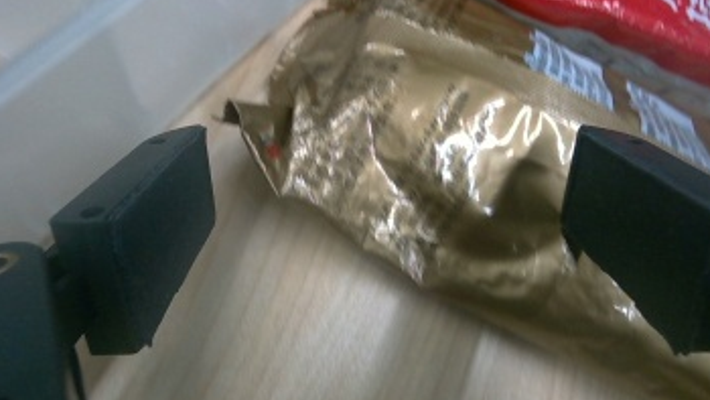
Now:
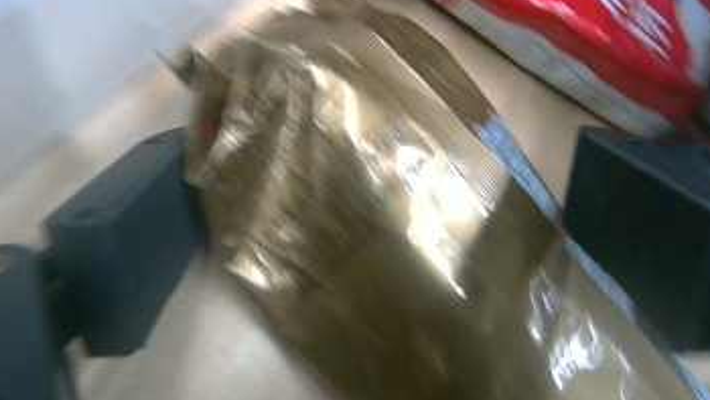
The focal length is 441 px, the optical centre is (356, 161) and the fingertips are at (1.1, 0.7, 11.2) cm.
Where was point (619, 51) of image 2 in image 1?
[681, 39]
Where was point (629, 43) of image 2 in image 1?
[690, 29]
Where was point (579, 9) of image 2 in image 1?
[628, 2]
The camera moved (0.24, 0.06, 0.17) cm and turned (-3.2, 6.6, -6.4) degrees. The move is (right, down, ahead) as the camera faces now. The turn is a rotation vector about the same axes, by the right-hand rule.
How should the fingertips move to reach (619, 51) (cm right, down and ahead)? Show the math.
Match in image 1: (681, 39)
Lens distortion: small
Corrected for the turn = (681, 39) rotated by (3.2, -6.6, 6.4) degrees = (624, 55)
Shift in x = 624 - 619 = 5 px, too small to triangulate
Estimated depth ≈ 13.4 cm
Right of the camera = (x - centre x) * depth / focal length = (619 - 356) * 13.4 / 441 = 8.0 cm
Down from the camera = (y - centre y) * depth / focal length = (51 - 161) * 13.4 / 441 = -3.3 cm
Offset = (right, down, depth) - fingertips = (8.0, -3.3, 13.4) - (1.1, 0.7, 11.2) = (6.9, -4.0, 2.2) cm
Between the fingers? no
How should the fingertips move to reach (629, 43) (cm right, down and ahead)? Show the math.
Match in image 1: (690, 29)
Lens distortion: small
Corrected for the turn = (690, 29) rotated by (3.2, -6.6, 6.4) degrees = (633, 46)
Shift in x = 633 - 629 = 4 px, too small to triangulate
Estimated depth ≈ 13.7 cm
Right of the camera = (x - centre x) * depth / focal length = (629 - 356) * 13.7 / 441 = 8.5 cm
Down from the camera = (y - centre y) * depth / focal length = (43 - 161) * 13.7 / 441 = -3.7 cm
Offset = (right, down, depth) - fingertips = (8.5, -3.7, 13.7) - (1.1, 0.7, 11.2) = (7.4, -4.4, 2.5) cm
Between the fingers? no
